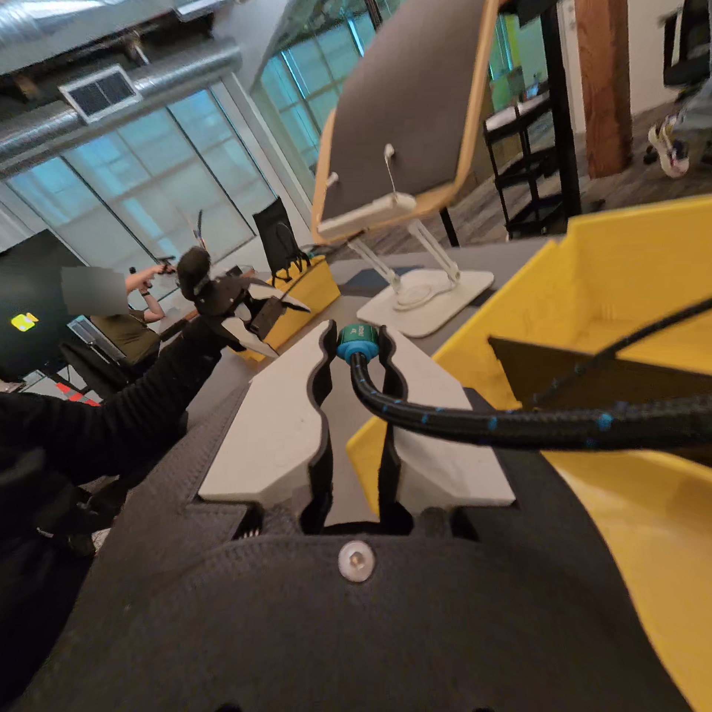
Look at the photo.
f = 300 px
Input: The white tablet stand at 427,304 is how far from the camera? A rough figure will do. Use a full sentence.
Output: The distance between the camera and the white tablet stand at 427,304 comes out to 49 centimetres.
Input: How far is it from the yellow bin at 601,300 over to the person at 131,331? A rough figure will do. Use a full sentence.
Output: The distance from the yellow bin at 601,300 to the person at 131,331 is 270 centimetres.
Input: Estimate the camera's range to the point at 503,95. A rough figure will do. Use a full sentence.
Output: The point at 503,95 appears at a camera distance of 374 centimetres.
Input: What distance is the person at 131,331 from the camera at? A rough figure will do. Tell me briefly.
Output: The person at 131,331 is at a depth of 220 centimetres.
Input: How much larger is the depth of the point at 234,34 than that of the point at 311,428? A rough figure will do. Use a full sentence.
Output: Compared with the point at 311,428, the point at 234,34 is farther from the lens by 379 centimetres.
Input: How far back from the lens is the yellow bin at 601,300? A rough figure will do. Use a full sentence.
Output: The image puts the yellow bin at 601,300 at a depth of 28 centimetres.
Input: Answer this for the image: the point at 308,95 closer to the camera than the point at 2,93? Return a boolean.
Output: false
